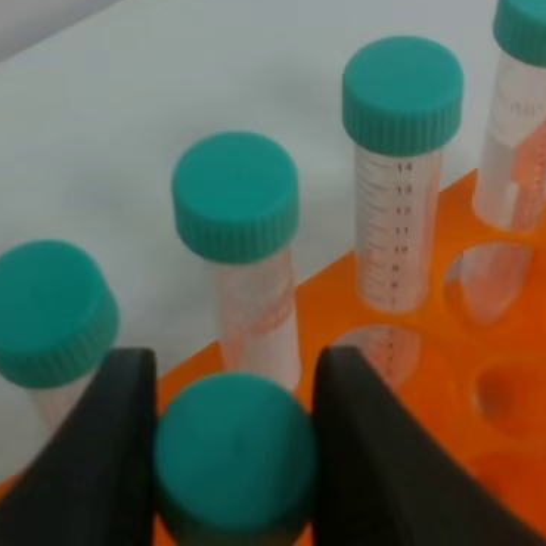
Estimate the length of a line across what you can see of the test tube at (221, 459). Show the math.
Actual size ≈ 1.8 cm
Edges: (155, 459), (315, 459)
Apparent size = 315 − 155 = 160 px
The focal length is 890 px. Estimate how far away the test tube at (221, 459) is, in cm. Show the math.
Distance = focal length × actual size ÷ apparent size = 890 × 1.8 ÷ 160 = 10.0 cm
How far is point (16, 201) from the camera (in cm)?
34.4
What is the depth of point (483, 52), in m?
0.371
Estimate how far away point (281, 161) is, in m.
0.118
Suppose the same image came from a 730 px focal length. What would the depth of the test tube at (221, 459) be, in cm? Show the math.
Distance = focal length × actual size ÷ apparent size = 730 × 1.8 ÷ 160 = 8.2 cm
